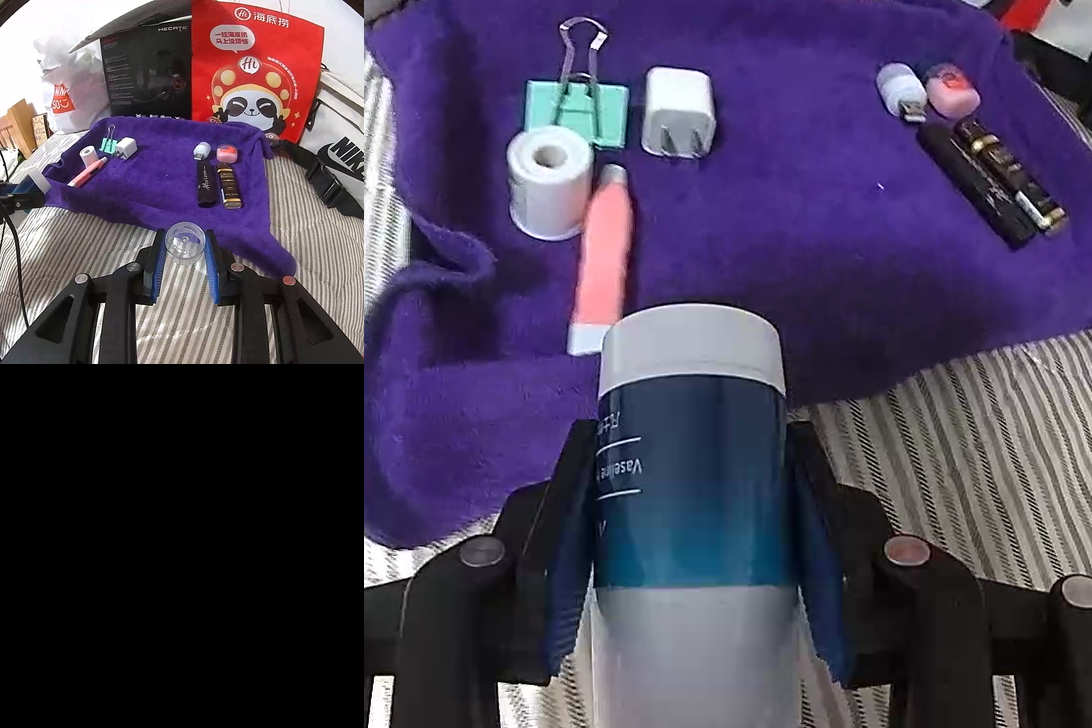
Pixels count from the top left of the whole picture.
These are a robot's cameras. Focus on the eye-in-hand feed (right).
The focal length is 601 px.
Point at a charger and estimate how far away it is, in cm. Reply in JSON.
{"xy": [679, 109], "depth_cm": 23.3}
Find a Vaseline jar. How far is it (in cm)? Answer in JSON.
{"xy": [689, 485], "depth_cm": 9.1}
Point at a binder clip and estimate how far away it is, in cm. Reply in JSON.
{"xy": [575, 98], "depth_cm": 23.7}
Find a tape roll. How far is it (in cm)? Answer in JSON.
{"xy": [549, 180], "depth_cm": 19.3}
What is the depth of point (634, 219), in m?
0.23
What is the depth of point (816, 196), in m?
0.25
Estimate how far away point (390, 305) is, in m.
0.15
